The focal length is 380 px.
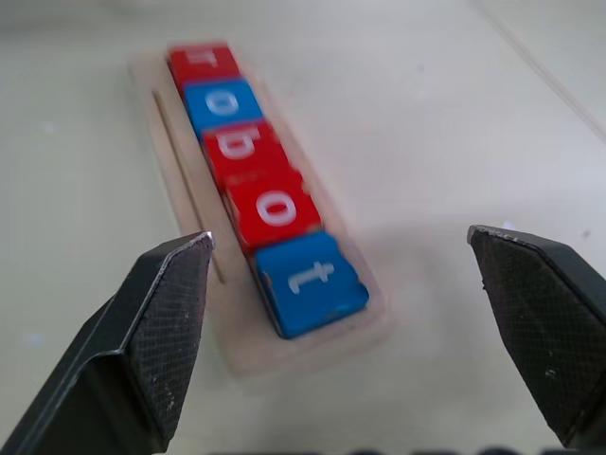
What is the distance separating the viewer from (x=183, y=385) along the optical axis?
77 millimetres

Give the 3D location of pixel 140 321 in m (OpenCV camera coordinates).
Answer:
(-0.026, 0.016, 0.061)

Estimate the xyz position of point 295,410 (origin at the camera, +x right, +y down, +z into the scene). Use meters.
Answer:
(-0.001, 0.055, 0.112)

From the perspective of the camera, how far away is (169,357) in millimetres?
71

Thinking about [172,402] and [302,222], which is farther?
[302,222]

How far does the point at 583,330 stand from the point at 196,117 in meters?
0.16

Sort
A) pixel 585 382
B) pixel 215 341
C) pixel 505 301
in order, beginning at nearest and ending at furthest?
pixel 585 382 → pixel 505 301 → pixel 215 341

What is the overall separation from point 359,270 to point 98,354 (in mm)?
100

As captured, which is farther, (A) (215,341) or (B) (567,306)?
(A) (215,341)

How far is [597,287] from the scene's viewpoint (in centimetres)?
6.4

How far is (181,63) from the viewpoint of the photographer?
0.615 ft

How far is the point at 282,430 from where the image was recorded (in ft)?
0.36

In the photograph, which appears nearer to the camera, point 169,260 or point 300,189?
point 169,260

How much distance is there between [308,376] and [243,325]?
2.6cm

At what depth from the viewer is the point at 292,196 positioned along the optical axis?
147mm

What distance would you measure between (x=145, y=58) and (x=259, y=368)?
17.1 centimetres

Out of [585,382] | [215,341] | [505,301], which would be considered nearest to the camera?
[585,382]

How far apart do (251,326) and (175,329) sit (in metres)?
0.05

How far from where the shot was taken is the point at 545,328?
71 mm

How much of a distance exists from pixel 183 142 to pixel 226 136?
0.02 m

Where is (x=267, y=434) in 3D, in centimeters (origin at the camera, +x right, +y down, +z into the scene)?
(-0.9, 6.0, 10.7)

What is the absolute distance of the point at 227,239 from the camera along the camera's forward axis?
14.2cm

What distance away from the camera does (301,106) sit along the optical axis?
0.19 metres
